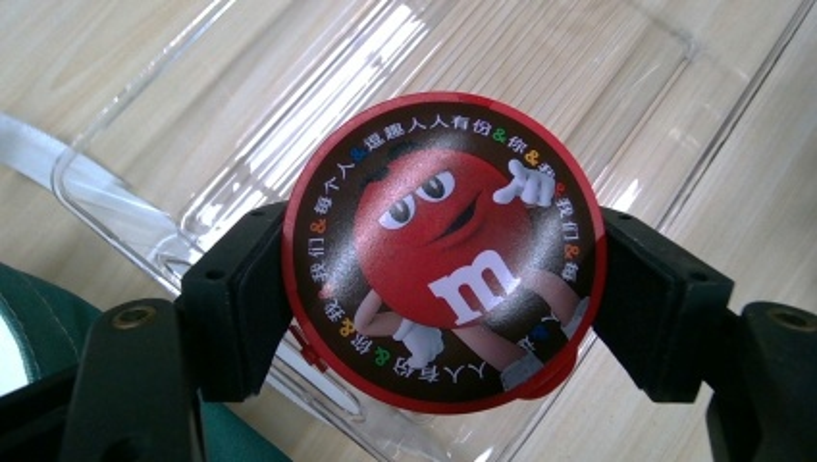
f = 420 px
the round red candy tin @ (444, 230), width
Roughly is fine.
Answer: Roughly 6 centimetres
